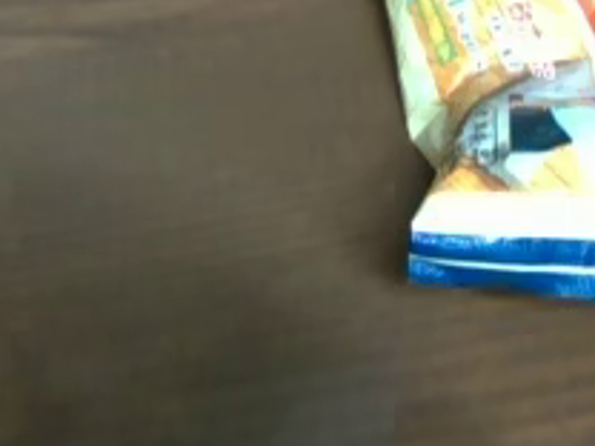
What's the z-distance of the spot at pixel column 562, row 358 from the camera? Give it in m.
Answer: Maybe 0.245 metres.
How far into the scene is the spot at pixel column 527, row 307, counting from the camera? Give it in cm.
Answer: Around 25.3 centimetres.
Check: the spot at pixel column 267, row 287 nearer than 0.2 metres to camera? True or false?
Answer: false
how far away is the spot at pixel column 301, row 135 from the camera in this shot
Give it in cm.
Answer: I'd estimate 28.4 centimetres.
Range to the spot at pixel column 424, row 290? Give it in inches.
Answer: It's roughly 10.0 inches from the lens.
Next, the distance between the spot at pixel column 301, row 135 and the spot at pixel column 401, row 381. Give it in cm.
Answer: roughly 8.3 centimetres
